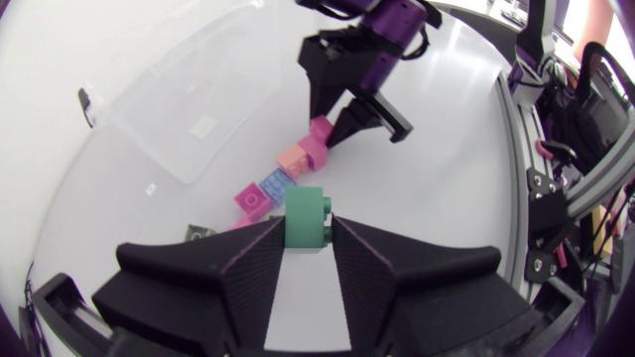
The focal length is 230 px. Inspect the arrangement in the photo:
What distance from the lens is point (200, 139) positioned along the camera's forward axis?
32.4cm

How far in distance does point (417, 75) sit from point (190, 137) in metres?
0.419

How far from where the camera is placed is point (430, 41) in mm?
457

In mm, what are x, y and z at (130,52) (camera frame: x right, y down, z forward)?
(-498, -307, 426)

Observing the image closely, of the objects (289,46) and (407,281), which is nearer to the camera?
(407,281)

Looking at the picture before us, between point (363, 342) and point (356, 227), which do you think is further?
point (356, 227)

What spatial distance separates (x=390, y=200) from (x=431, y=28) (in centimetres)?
57.7

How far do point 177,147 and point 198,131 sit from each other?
4.5 cm

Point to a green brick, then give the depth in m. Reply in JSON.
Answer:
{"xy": [305, 214], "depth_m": 0.108}

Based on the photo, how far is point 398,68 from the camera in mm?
384

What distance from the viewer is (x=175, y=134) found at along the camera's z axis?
338 mm

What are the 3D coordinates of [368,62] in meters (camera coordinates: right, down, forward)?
(0.054, -0.089, 0.184)

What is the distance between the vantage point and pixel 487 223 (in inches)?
8.35

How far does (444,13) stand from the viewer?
597 mm

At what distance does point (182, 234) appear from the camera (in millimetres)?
242

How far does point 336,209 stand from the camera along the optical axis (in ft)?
0.811

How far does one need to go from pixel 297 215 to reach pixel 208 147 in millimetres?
256

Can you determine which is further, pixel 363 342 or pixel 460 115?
pixel 460 115
